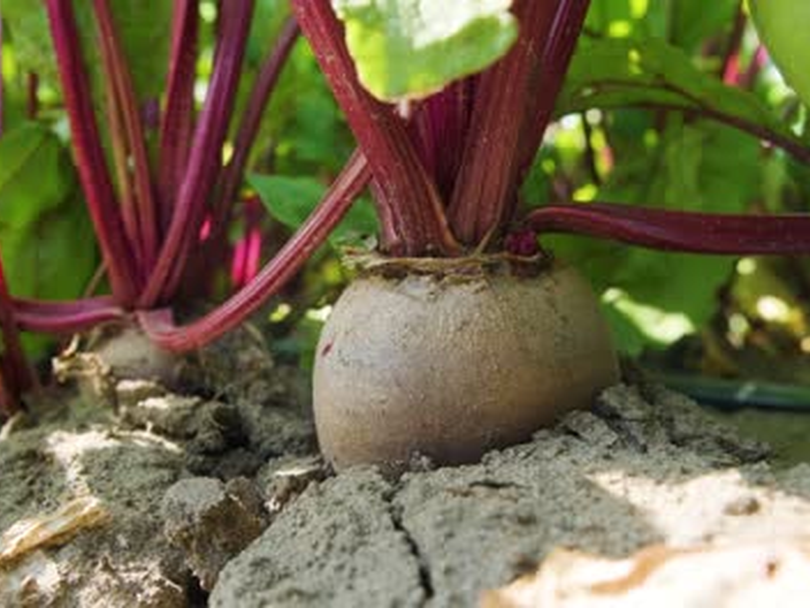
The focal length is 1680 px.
Quick check: width of the dirt crumb at column 210, row 523 in inches? A rough figure will do.
About 1 in
between the brown dry leaf at column 44, row 530 and the green beet leaf at column 37, row 215 which is further from camera
The green beet leaf
How far does the round beet root at column 456, row 365 lie from the point of view of this shot in inches? A rough figure will do.
About 18 in
what is distance of the dirt crumb at column 210, row 523 to the camera
[inches] A rough figure will do.
About 17 in
Please give distance of the green beet leaf at column 37, row 215 from the brown dry leaf at column 44, row 530. [inches] A rough figure will do.
About 8 in
